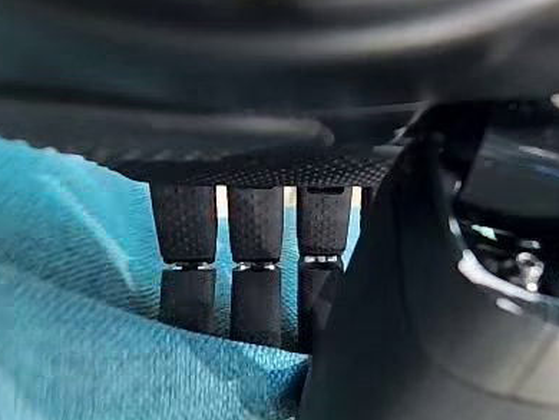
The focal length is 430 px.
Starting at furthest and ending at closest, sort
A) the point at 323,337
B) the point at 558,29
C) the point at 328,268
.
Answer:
1. the point at 328,268
2. the point at 323,337
3. the point at 558,29

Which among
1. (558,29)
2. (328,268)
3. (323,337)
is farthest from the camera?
(328,268)

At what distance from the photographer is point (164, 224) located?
10.8 centimetres

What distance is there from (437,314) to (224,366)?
0.198 ft

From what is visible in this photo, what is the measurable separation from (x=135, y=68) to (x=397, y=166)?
40 millimetres

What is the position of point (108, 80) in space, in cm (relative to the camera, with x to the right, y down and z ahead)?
(-2.2, -1.6, 5.8)

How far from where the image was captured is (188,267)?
0.373 ft

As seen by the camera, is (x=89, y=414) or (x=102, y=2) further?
(x=89, y=414)

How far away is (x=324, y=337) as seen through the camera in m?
0.079

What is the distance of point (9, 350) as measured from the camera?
4.13 inches

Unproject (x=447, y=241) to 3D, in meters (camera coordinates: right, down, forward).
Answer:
(0.022, 0.004, 0.055)

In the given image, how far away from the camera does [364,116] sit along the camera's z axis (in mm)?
64

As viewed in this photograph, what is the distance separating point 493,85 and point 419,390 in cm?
4.2

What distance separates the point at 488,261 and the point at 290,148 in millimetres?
34

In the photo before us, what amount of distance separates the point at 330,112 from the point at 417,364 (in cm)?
3.8

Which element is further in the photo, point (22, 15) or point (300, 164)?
point (300, 164)

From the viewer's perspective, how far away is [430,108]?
6.1 cm

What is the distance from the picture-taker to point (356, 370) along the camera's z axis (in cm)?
6.8

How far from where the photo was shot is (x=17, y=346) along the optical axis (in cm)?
10.6

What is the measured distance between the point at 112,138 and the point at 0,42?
1.7 cm

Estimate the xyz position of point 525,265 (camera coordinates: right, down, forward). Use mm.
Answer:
(34, 8, 57)

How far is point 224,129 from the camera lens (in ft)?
0.207
